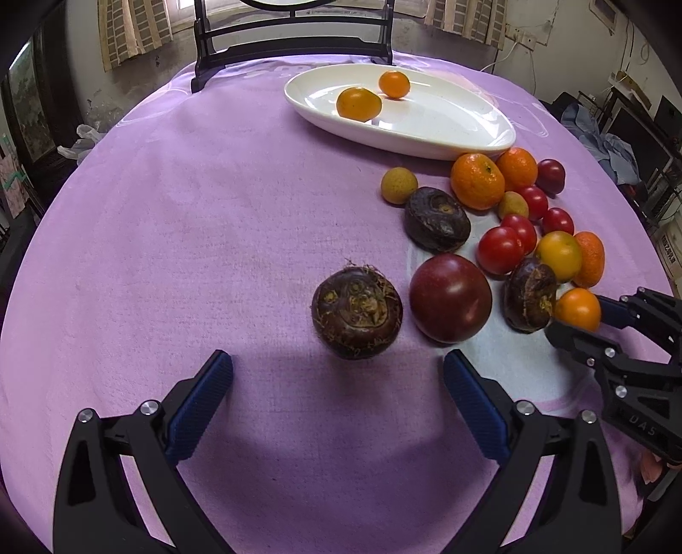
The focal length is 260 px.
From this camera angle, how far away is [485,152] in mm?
165

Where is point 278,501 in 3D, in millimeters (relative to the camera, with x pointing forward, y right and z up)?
(83, -26, -97)

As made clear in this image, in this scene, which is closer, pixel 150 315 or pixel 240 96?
pixel 150 315

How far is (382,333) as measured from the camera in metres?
0.107

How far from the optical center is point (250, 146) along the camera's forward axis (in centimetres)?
20.2

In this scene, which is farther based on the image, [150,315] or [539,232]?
[539,232]

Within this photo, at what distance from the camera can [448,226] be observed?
13.8cm

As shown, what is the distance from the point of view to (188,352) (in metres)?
0.115

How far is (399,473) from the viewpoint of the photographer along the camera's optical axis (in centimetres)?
9.2

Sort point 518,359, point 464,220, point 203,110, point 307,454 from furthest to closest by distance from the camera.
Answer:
point 203,110
point 464,220
point 518,359
point 307,454

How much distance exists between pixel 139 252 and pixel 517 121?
0.516m

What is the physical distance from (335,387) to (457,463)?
0.072 meters

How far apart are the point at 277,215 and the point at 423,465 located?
0.163m

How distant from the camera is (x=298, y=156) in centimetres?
19.5

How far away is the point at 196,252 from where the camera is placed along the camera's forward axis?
14.5cm

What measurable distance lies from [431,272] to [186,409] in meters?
0.108

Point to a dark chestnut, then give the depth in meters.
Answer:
[356, 311], 0.110 meters

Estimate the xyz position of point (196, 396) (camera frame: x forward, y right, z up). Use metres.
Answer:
(0.077, -0.050, -0.041)
